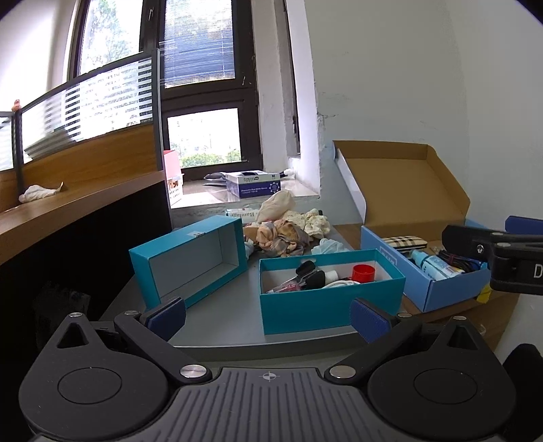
The camera sees pixel (x=375, y=107) at a depth of 24 in.
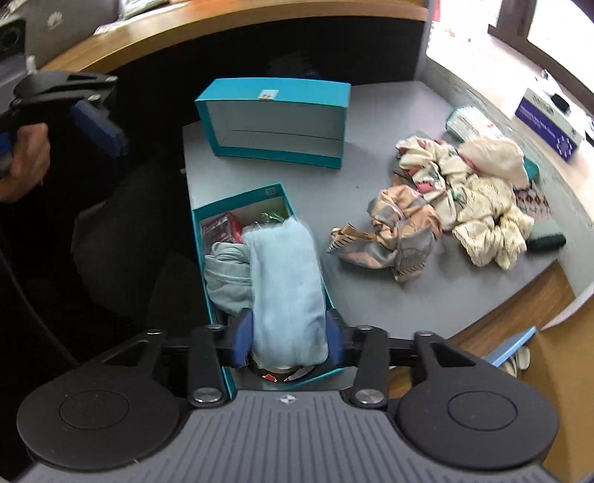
The camera sees pixel (x=126, y=110) at a depth of 13 in.
